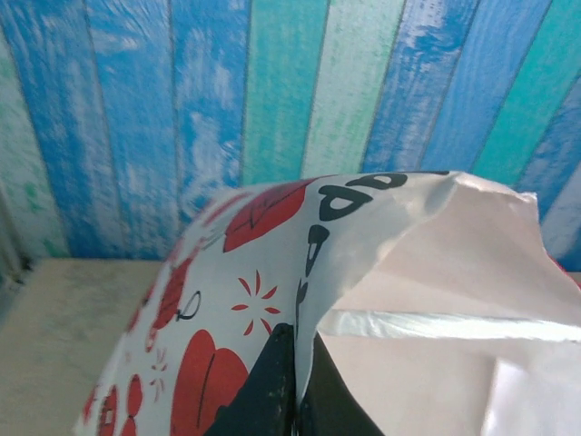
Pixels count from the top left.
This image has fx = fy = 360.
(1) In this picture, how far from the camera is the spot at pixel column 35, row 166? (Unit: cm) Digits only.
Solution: 51.3
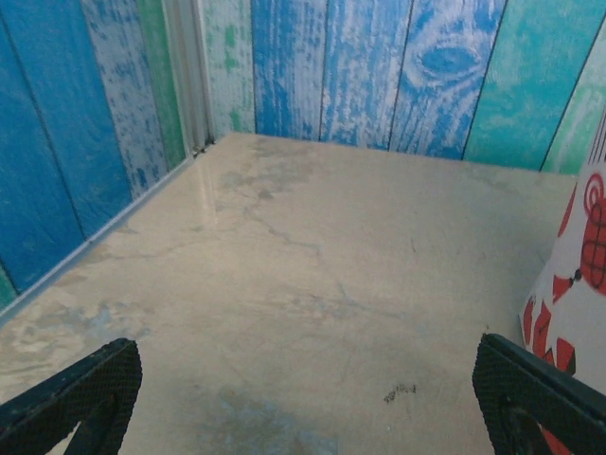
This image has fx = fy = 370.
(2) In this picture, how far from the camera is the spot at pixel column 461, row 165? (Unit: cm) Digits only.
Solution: 45.0
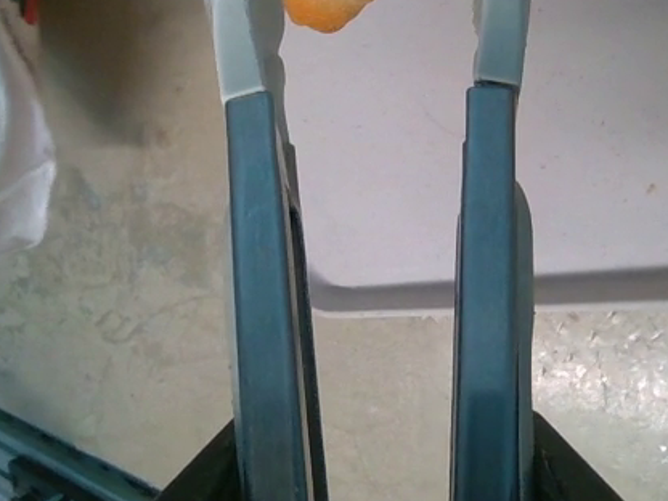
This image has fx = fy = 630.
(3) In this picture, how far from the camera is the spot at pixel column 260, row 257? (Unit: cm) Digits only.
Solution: 8.2
